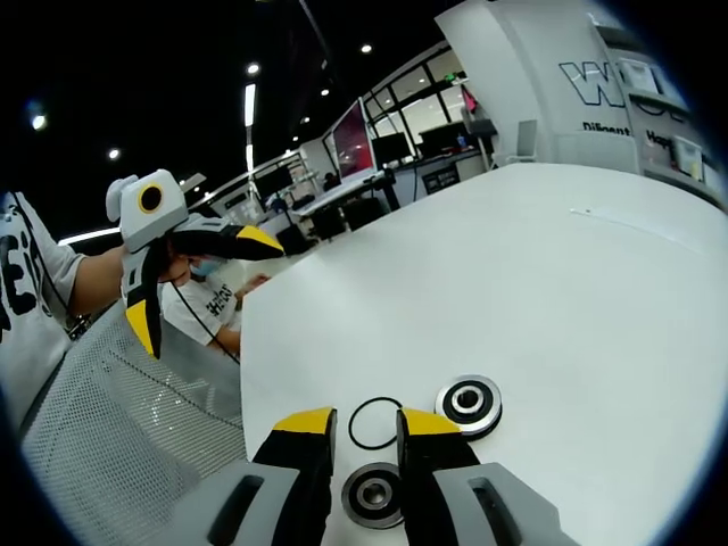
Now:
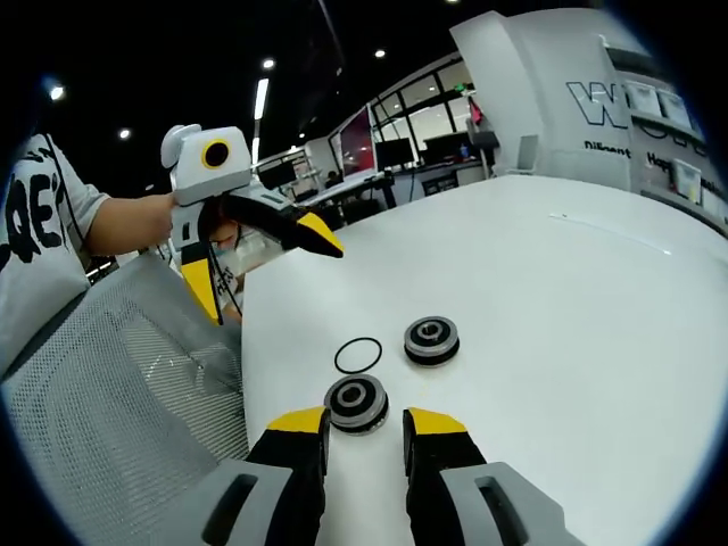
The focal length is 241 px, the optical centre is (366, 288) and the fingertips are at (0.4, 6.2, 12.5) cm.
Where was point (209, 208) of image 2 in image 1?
[155, 250]
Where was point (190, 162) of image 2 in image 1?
[130, 211]
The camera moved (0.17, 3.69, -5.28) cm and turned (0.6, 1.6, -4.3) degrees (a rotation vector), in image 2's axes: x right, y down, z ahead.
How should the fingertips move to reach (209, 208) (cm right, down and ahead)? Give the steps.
Match in image 1: (155, 250)
Lens distortion: too large to triangulate
Depth by eye ≈ 18.7 cm
Right of the camera ≈ -15.1 cm
Down from the camera ≈ -7.7 cm
From the fingertips = (right, down, depth) - fingertips = (-15.1, -7.7, 18.7) - (0.4, 6.2, 12.5) = (-15.5, -13.9, 6.2) cm
Between the fingers? no
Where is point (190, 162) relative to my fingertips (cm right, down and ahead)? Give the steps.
Match in image 1: (130, 211)
Lens distortion: too large to triangulate
Depth by eye ≈ 13.9 cm
Right of the camera ≈ -14.6 cm
Down from the camera ≈ -10.5 cm
From the fingertips = (right, down, depth) - fingertips = (-14.6, -10.5, 13.9) - (0.4, 6.2, 12.5) = (-15.0, -16.7, 1.4) cm
Between the fingers? no
